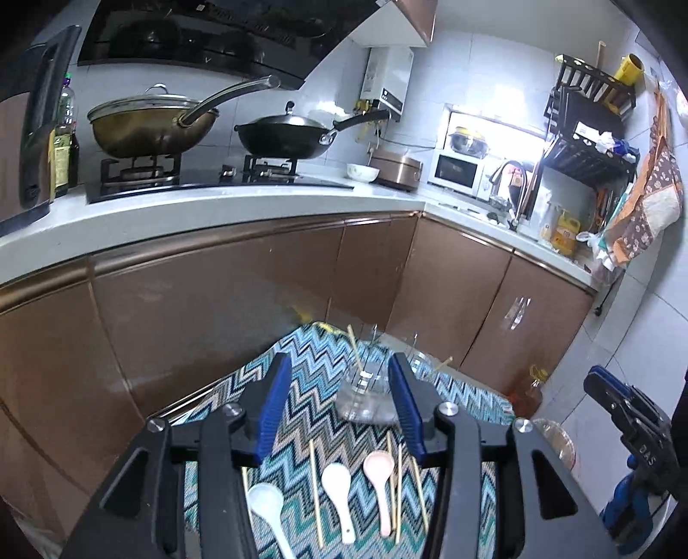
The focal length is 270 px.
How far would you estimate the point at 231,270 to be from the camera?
0.43 meters

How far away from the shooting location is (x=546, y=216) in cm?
116.9

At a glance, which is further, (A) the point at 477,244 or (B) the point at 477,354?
(B) the point at 477,354

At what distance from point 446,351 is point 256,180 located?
1145mm

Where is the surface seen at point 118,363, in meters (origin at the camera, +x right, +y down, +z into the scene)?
(-0.341, 0.114, 0.288)

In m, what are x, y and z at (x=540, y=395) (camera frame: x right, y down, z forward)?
(0.929, 0.493, 0.893)

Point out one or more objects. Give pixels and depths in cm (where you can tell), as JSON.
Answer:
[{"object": "clear utensil holder", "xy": [366, 397]}, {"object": "pink spoon", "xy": [380, 477], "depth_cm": 33.9}, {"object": "zigzag-patterned cloth", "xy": [310, 387], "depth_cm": 50.9}]

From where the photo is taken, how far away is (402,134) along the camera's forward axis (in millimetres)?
1539

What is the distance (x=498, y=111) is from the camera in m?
1.17

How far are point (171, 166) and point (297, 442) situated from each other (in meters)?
0.67

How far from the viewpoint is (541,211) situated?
1196 mm

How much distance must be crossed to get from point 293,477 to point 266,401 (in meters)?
0.35

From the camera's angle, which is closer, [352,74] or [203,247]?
[203,247]

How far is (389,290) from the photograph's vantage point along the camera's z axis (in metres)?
1.18

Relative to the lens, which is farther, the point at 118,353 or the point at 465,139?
the point at 465,139

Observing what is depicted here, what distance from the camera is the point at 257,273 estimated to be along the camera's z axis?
481 millimetres

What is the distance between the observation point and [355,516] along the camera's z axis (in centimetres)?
28.0

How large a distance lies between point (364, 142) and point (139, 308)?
62.79 inches
